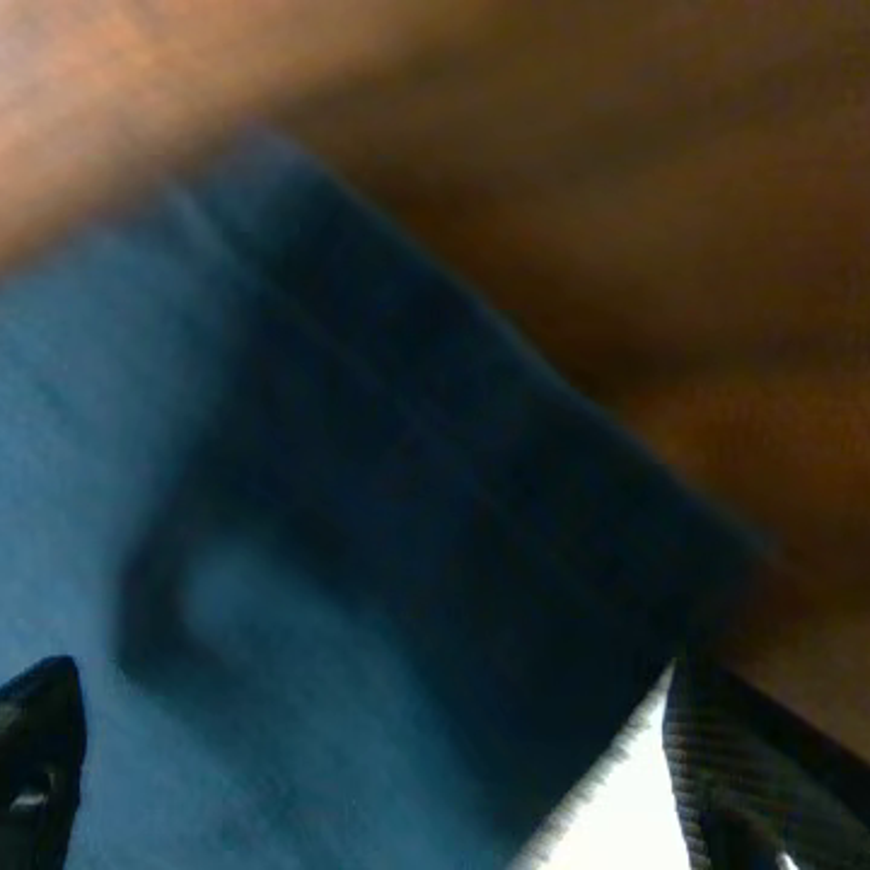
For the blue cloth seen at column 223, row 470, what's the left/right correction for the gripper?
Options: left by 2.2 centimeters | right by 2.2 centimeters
left by 2.2 centimeters

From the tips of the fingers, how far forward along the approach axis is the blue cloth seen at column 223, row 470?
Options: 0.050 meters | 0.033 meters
0.033 meters

